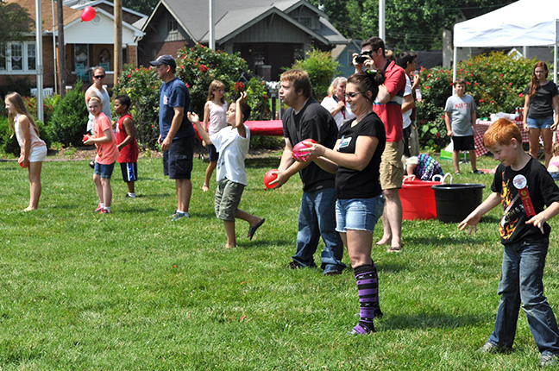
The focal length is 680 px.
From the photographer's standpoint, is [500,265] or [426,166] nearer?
[500,265]

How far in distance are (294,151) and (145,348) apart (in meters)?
1.59

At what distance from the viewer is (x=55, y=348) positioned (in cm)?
437

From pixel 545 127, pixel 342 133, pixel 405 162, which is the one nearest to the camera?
pixel 342 133

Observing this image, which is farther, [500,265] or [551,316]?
[500,265]

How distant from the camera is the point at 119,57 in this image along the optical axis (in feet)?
71.4

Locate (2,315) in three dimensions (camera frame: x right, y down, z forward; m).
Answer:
(-2.06, 0.97, 5.07)

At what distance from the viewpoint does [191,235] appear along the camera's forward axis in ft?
26.2

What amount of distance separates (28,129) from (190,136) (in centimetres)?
238

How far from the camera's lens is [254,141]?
56.8ft

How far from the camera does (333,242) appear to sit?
612 cm

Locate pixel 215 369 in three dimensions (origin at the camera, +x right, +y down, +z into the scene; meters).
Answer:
(-0.38, 1.10, 4.06)

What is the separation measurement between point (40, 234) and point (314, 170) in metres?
3.74

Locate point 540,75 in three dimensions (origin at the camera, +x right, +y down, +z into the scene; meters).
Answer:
(4.73, -1.99, 12.35)

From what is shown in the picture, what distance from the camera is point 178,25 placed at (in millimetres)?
44000

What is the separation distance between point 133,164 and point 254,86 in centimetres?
681

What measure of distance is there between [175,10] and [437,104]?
29636 mm

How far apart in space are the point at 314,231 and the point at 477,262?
166cm

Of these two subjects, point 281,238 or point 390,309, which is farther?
point 281,238

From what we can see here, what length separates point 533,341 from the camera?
4473 mm

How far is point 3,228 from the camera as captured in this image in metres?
8.36

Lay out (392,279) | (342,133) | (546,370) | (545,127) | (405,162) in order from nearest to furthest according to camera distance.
(546,370), (342,133), (392,279), (405,162), (545,127)

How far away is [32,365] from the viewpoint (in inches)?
161
